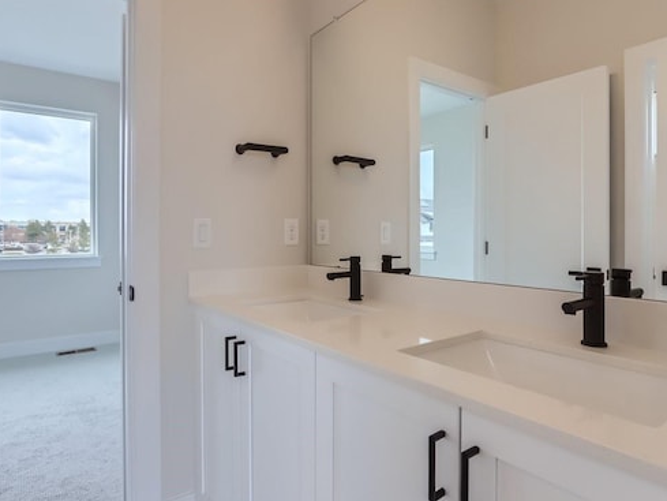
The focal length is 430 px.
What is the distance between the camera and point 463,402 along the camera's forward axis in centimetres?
71

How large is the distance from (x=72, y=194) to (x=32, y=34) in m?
1.51

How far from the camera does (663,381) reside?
870 millimetres

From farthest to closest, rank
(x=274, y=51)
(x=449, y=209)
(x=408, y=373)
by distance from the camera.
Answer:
(x=274, y=51) → (x=449, y=209) → (x=408, y=373)

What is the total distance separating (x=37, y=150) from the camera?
13.0ft

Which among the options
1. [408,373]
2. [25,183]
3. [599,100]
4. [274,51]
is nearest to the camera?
[408,373]

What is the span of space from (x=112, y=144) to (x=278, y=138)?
10.4ft

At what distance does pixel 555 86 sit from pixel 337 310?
1.03 metres

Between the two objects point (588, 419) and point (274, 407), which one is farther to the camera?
point (274, 407)

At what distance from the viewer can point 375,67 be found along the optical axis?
70.9 inches

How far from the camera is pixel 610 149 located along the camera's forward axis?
111 centimetres

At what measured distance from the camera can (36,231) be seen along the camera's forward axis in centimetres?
399

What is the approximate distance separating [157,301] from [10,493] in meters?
1.18

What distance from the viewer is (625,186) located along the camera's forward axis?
1075 millimetres

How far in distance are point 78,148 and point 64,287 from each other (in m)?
1.39

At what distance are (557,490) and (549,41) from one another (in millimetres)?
1149

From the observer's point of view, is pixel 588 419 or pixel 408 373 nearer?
pixel 588 419

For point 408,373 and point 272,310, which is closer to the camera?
point 408,373

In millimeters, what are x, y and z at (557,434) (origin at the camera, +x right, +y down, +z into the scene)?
(302, 249, 599)

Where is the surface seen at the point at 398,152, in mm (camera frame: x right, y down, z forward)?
(260, -396, 1709)

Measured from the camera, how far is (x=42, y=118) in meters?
3.96

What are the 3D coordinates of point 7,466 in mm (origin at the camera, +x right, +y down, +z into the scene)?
(-1598, 1052, 2071)

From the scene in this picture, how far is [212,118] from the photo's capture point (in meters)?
1.71
